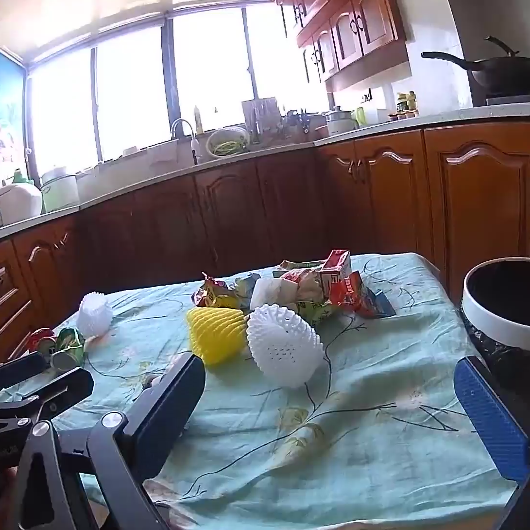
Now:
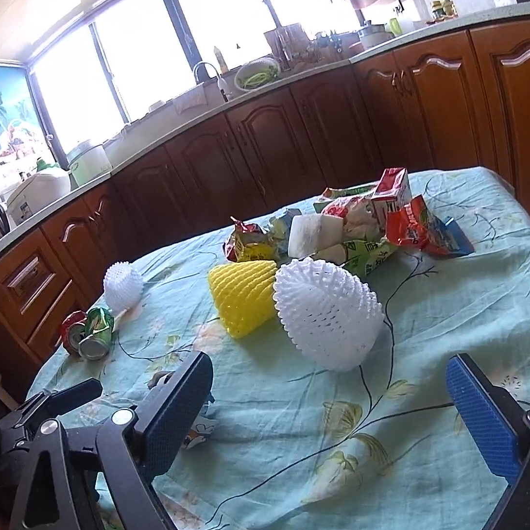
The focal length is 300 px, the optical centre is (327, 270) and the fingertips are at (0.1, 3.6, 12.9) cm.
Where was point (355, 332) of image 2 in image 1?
[304, 361]
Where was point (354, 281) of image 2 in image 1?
[305, 325]
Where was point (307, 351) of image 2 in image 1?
[268, 372]
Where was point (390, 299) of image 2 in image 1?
[329, 344]
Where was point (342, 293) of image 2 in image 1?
[296, 331]
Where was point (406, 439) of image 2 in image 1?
[340, 429]
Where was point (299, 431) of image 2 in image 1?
[260, 426]
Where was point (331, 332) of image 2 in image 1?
[286, 359]
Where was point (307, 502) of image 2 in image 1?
[270, 469]
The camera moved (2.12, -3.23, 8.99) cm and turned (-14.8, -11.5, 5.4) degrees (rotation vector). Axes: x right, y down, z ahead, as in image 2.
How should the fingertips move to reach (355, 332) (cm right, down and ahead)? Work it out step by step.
In image 1: (304, 361)
Lens distortion: small
Corrected for the turn = (304, 361) rotated by (14.8, 11.5, -5.4) degrees = (369, 280)
Shift in y = 280 - 332 = -52 px
Pixels from centre = 280 - 270 = 10 px
Depth = (focal length * move down - pixels from centre * move ahead) / shift = (300 * (-3.23) - 10 * 8.99) / (-52) = (-969 - 89.9) / (-52) = -1058.9 / (-52) = 20.4 cm
Right of the camera ≈ 1.9 cm
Down from the camera ≈ 4.4 cm
Offset = (right, down, depth) - fingertips = (1.9, 4.4, 20.4) - (0.1, 3.6, 12.9) = (1.8, 0.8, 7.5) cm
Would the fingertips close on that exact spot? no
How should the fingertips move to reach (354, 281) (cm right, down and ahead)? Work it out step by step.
In image 1: (305, 325)
Lens distortion: small
Corrected for the turn = (305, 325) rotated by (14.8, 11.5, -5.4) degrees = (367, 246)
Shift in y = 246 - 281 = -35 px
Pixels from centre = 246 - 270 = -24 px
Depth = (focal length * move down - pixels from centre * move ahead) / shift = (300 * (-3.23) - (-24) * 8.99) / (-35) = (-969 - (-215.76)) / (-35) = -753.24 / (-35) = 21.5 cm
Right of the camera = (x - centre x) * depth / focal length = (354 - 327) * 21.5 / 300 = 1.9 cm
Down from the camera = (y - centre y) * depth / focal length = (281 - 270) * 21.5 / 300 = 0.8 cm
Offset = (right, down, depth) - fingertips = (1.9, 0.8, 21.5) - (0.1, 3.6, 12.9) = (1.8, -2.8, 8.6) cm
Would the fingertips close on that exact spot? no
